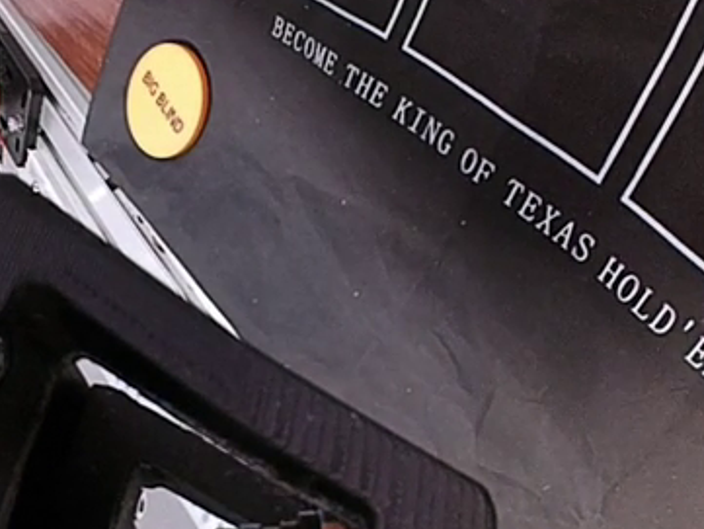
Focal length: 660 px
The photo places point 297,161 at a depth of 22.5 cm.
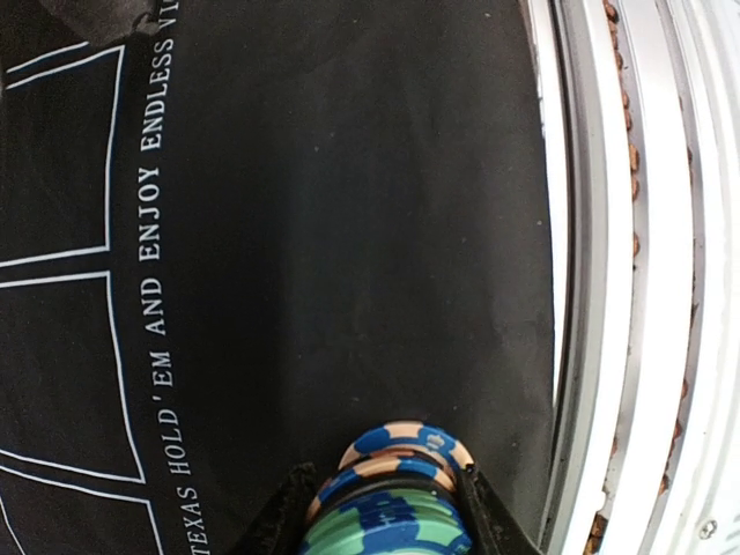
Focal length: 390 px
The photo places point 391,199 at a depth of 10.0 cm.
